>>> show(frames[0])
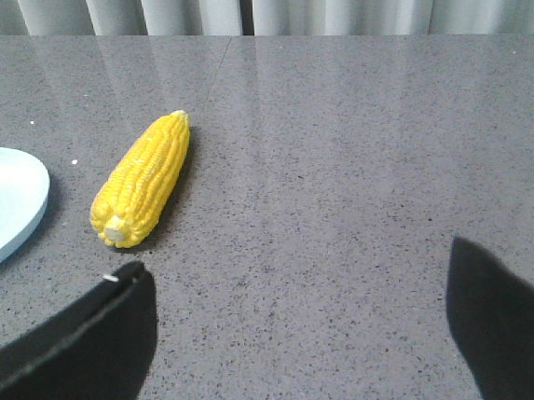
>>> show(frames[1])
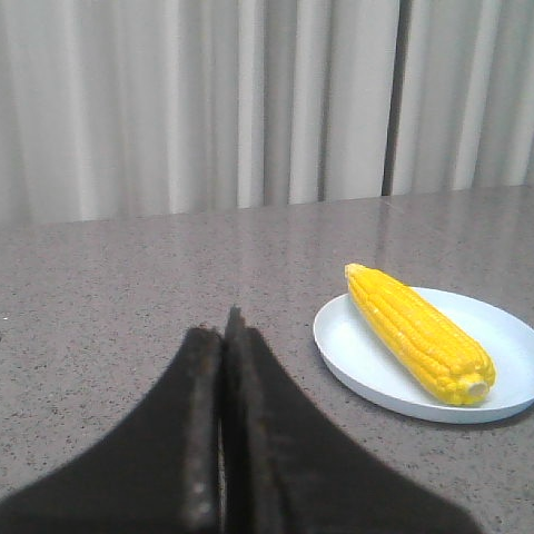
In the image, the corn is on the right.
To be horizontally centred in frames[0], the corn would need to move right.
